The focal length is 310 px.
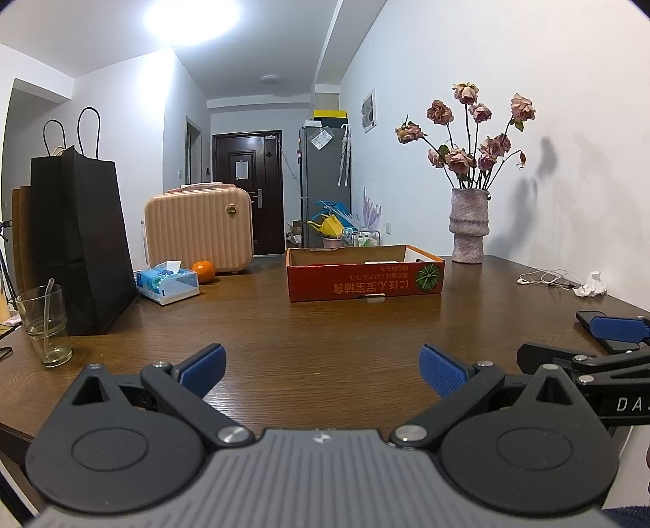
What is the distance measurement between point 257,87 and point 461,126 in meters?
3.87

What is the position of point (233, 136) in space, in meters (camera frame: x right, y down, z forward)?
(-1.524, -2.275, 4.649)

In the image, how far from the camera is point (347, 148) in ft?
10.73

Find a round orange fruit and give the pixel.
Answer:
(203, 271)

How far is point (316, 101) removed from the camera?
370.1 cm

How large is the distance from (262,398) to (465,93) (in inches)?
34.15

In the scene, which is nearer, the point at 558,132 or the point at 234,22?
the point at 558,132

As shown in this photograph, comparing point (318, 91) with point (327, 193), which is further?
point (318, 91)

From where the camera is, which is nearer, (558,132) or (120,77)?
(558,132)

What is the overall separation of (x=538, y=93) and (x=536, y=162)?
238 millimetres

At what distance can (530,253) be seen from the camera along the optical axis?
84.9cm

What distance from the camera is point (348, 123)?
3.25m

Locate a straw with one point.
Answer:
(46,321)

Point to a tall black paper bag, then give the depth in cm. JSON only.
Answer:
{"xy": [81, 240], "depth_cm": 38.0}

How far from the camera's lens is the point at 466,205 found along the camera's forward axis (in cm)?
85.8

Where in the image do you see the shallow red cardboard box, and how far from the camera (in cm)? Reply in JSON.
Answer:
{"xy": [364, 277], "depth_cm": 59.1}

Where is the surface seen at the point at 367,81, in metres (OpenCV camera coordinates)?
(0.408, -1.768, 2.430)

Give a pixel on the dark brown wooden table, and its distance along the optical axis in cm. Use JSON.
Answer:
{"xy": [325, 333], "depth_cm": 45.1}

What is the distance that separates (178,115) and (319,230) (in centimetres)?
217.6

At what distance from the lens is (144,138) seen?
247.6 centimetres

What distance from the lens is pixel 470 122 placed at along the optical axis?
1.09 m

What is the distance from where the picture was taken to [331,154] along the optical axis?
3.28m
